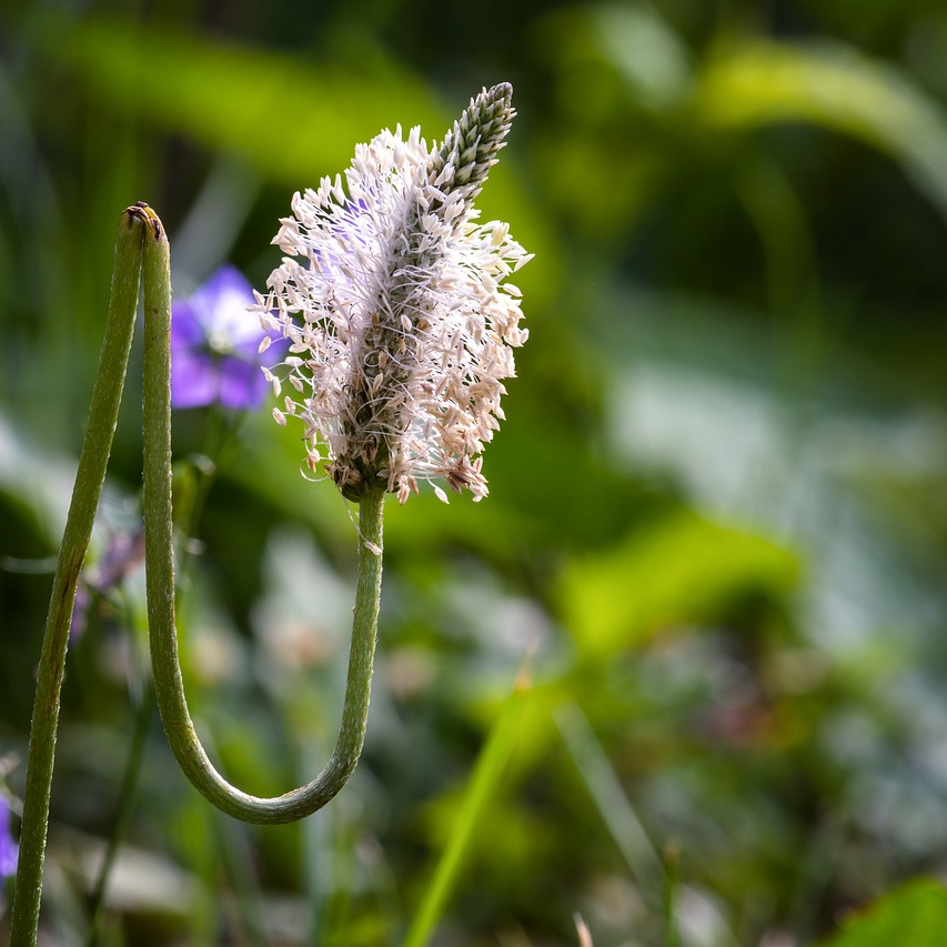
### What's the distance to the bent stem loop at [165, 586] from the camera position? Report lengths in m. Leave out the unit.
0.177

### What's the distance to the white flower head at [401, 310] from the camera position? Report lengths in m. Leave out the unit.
0.184

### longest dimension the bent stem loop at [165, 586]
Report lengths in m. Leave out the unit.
0.059

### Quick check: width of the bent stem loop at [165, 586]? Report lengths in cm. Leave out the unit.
2.3

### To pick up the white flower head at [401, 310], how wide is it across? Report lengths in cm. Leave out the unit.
2.7

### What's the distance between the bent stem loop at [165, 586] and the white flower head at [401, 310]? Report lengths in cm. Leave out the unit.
3.6

